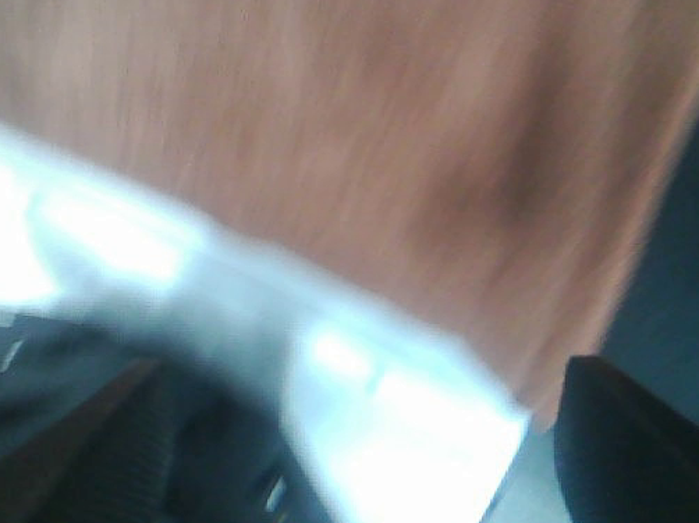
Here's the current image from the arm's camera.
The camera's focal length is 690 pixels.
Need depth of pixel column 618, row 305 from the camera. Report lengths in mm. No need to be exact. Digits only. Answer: 182
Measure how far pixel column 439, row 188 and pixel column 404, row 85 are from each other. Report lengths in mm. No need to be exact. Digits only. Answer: 29
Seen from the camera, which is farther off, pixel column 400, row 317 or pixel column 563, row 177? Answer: pixel column 400, row 317
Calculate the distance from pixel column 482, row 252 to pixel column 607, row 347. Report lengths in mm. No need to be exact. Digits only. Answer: 43
